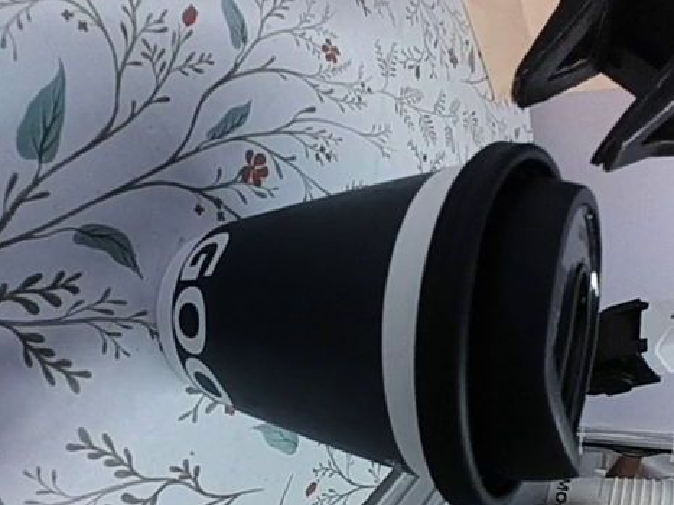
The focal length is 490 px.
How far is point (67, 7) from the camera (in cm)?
11.7
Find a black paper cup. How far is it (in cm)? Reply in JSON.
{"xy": [406, 322], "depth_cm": 8.8}
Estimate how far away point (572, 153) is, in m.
0.628
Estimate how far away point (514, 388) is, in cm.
8.3
